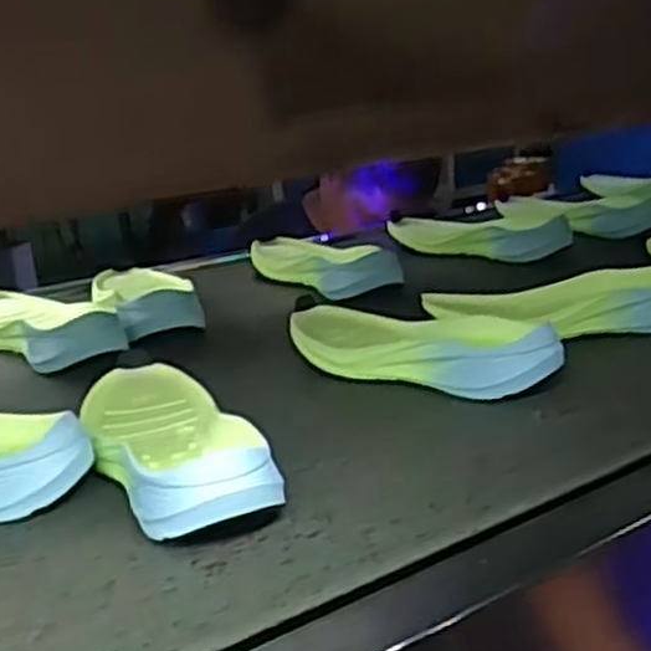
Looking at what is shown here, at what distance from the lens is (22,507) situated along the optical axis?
0.542 metres

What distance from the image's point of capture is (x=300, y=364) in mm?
775

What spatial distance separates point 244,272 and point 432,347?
44.8 cm

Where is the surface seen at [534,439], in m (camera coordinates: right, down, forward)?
(0.138, 0.075, 0.605)

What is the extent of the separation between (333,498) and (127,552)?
0.399ft

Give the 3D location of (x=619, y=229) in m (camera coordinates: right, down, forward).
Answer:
(0.376, -0.122, 1.197)

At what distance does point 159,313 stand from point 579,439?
419 mm

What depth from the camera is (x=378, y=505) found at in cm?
53.2

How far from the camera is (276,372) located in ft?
2.524

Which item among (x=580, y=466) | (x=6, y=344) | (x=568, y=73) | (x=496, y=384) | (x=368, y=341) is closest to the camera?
(x=568, y=73)

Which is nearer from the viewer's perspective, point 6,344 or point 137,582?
point 137,582

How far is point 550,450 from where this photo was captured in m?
0.588

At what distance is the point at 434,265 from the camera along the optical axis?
1.173 metres

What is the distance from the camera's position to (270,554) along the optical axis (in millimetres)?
477

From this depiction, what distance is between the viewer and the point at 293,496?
21.33 inches

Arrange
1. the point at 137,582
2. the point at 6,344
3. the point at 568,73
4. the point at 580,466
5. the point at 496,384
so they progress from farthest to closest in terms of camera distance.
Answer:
the point at 6,344 → the point at 496,384 → the point at 580,466 → the point at 137,582 → the point at 568,73

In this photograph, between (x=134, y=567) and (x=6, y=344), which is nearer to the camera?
(x=134, y=567)

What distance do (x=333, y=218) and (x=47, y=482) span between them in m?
1.217

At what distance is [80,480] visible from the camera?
1.873ft

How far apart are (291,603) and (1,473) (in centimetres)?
21.4

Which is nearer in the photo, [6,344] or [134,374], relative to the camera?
[134,374]

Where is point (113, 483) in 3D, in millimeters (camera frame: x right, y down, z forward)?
(-129, 97, 569)
